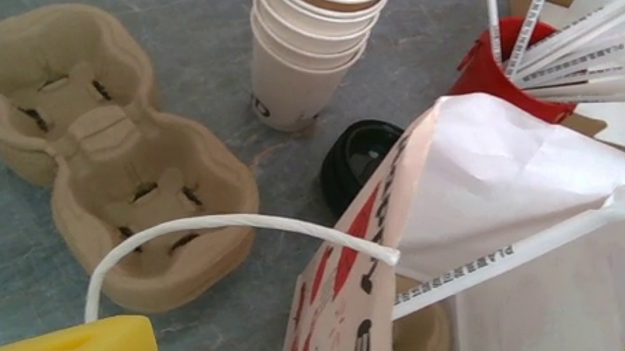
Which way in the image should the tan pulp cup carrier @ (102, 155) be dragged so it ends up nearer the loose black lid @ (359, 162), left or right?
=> right
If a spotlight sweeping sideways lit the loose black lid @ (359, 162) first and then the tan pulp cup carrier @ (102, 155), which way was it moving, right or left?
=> left
